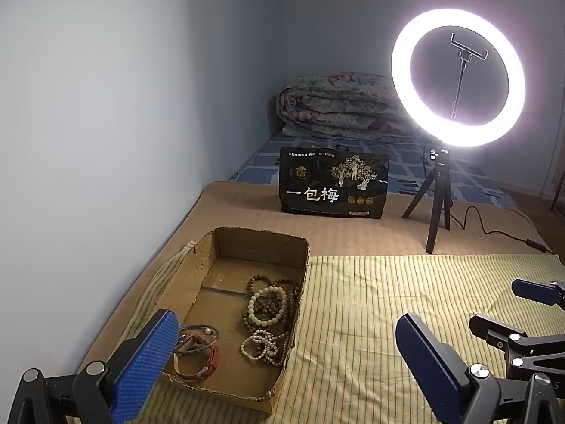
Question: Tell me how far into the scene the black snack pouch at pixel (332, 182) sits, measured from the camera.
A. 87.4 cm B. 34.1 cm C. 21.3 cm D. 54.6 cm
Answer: D. 54.6 cm

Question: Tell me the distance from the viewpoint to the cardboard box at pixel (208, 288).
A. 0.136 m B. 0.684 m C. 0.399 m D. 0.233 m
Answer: C. 0.399 m

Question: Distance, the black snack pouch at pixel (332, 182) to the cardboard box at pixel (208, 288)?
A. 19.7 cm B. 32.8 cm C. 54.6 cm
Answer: B. 32.8 cm

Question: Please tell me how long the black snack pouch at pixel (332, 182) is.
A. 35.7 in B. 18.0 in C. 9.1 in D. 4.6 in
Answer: C. 9.1 in

